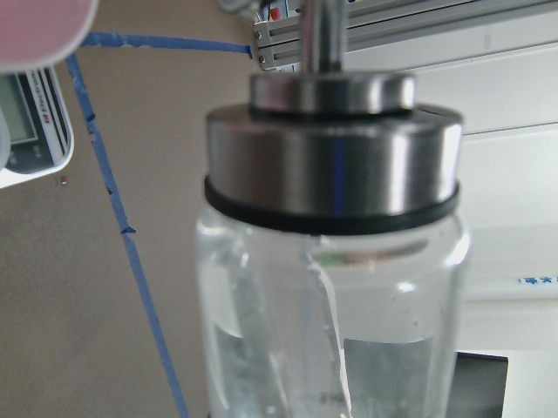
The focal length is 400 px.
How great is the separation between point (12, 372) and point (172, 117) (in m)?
0.230

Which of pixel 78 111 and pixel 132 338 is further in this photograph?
pixel 132 338

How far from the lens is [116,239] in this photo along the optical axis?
273 mm

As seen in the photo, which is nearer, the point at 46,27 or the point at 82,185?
the point at 46,27

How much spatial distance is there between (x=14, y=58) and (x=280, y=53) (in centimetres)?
52.8

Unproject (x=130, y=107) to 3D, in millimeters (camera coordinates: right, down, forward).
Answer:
(-112, -75, 300)

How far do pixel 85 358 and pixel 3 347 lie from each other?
0.055m

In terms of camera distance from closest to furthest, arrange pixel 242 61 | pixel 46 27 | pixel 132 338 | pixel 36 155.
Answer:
1. pixel 46 27
2. pixel 36 155
3. pixel 132 338
4. pixel 242 61

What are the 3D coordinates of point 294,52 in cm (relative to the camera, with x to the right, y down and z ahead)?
(2.0, -22.0, 57.1)

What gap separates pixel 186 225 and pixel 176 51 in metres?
0.161

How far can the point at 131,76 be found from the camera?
30.5cm

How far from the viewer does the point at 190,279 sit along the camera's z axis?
360 millimetres

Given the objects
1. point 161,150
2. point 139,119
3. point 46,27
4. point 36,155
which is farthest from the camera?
point 161,150

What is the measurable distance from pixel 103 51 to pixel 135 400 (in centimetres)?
24.1

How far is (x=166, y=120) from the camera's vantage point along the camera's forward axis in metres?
0.346

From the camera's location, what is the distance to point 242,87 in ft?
1.726

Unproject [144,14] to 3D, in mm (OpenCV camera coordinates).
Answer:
(-111, -159, 330)

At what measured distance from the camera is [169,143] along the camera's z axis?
34.7 centimetres

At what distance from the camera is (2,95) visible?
7.07 inches

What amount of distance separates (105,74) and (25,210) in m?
0.116

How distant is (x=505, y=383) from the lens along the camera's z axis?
31.08 inches

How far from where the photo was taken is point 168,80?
0.355 meters
